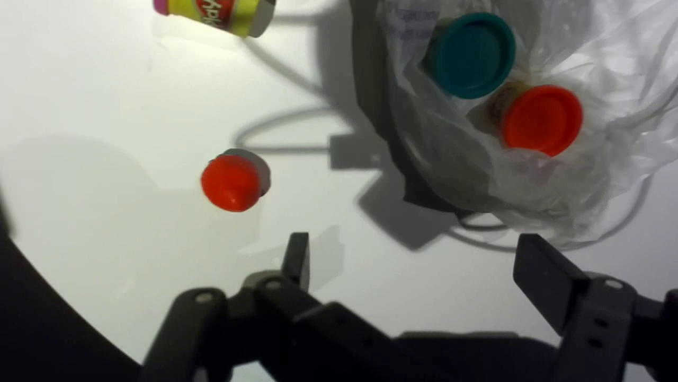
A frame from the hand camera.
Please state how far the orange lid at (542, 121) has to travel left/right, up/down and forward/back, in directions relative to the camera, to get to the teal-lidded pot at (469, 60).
5.6 cm to the left; 3.5 cm up; 2.0 cm back
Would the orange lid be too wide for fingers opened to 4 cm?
Yes
